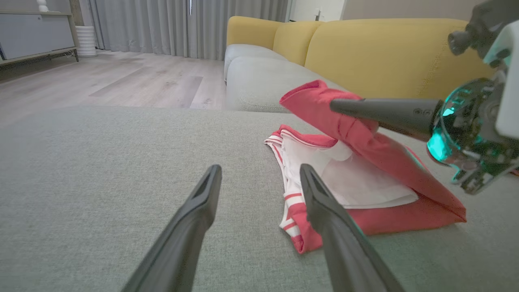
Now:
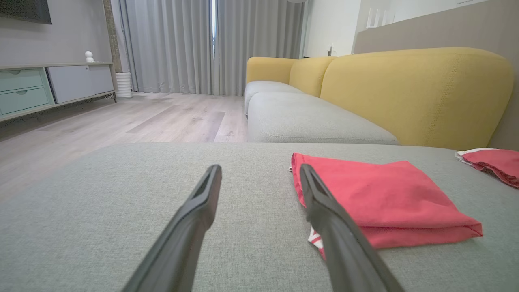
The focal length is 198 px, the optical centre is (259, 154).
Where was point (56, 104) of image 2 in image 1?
[4, 60]
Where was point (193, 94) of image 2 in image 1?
[168, 55]
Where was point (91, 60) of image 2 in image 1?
[45, 9]
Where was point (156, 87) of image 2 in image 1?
[125, 45]
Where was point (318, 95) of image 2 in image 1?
[303, 64]
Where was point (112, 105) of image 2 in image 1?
[74, 64]
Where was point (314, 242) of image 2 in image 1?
[286, 229]
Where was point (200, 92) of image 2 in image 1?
[175, 54]
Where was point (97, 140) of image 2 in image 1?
[55, 104]
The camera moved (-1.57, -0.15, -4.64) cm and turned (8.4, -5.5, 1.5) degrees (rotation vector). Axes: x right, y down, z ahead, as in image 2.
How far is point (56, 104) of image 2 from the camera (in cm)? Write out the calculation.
Same point in image 1: (4, 60)
Lens distortion: too large to triangulate
Estimated depth ≈ 166.7 cm
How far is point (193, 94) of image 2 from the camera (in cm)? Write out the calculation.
Same point in image 1: (168, 55)
Lens distortion: small
With the camera's turn undone = (168, 55) rotated by (-8.4, 5.5, -1.5) degrees = (193, 94)
Disparity in x = 193 - 193 = 0 px, too small to triangulate
Estimated depth ≈ 357.5 cm
